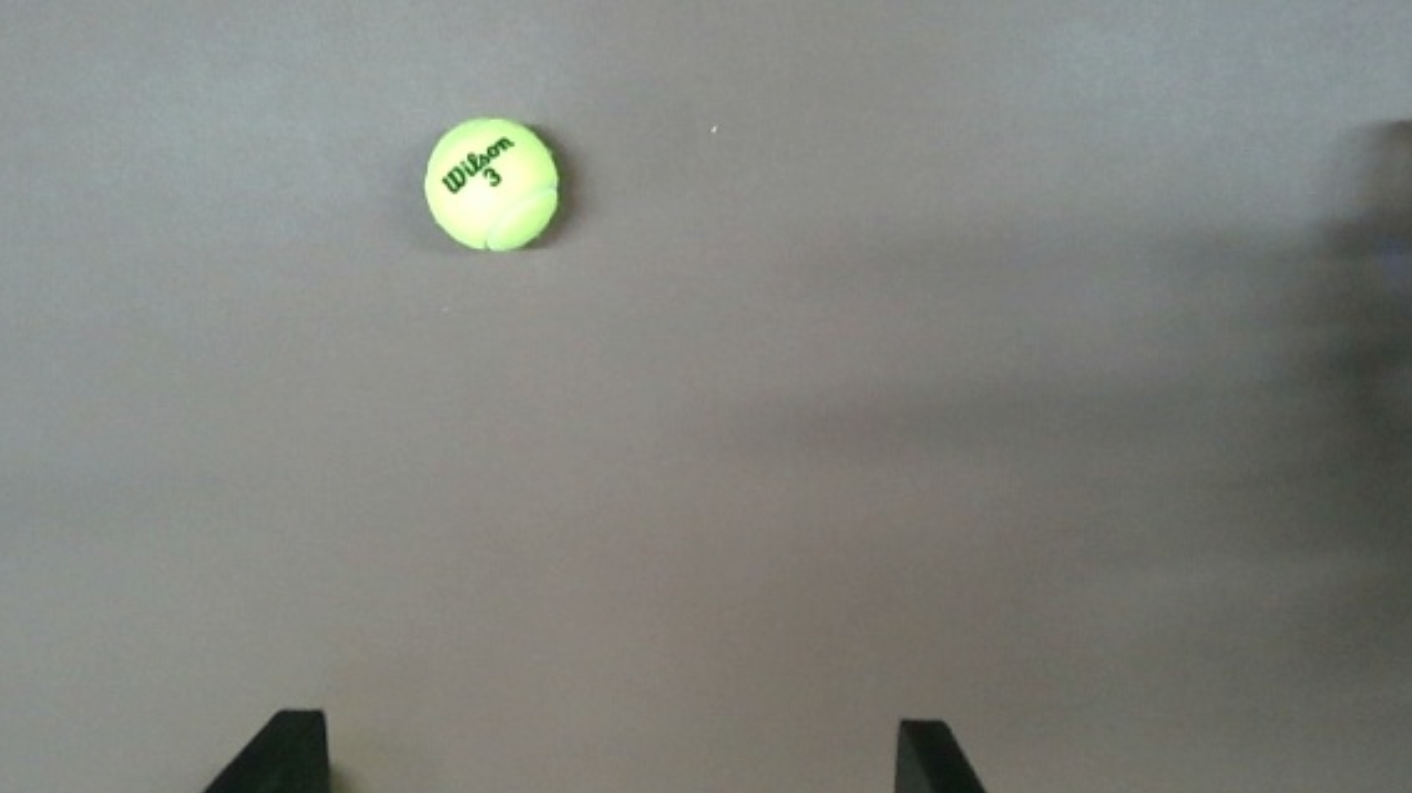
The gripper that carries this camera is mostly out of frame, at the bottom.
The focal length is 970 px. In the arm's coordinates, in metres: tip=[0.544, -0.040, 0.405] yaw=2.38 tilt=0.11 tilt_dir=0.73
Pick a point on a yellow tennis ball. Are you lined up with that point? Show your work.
Yellow tennis ball: at (493, 180)
Going straight down, the gripper lands at: (662, 374)
Error right in the image ≈ -0.082 m
Error up in the image ≈ 0.112 m
Image right, in the arm's axes = (cos(yaw), sin(yaw)) = (cos(2.38), sin(2.38)) = (-0.724, 0.690)
Image up, in the arm's axes = (-sin(yaw), cos(yaw)) = (-0.690, -0.724)
Move = error right * image right + error up * image up = -0.082 * (-0.724, 0.690) + 0.112 * (-0.690, -0.724) = (-0.018, -0.138) m
Goal = tip + move = (0.544, -0.040) + (-0.018, -0.138) = (0.526, -0.178) m
Distance to move = sqrt((-0.018)^2 + (-0.138)^2) = 0.139 m
Lined up (within 0.02 m)? 0.139 >= 0.02, so no
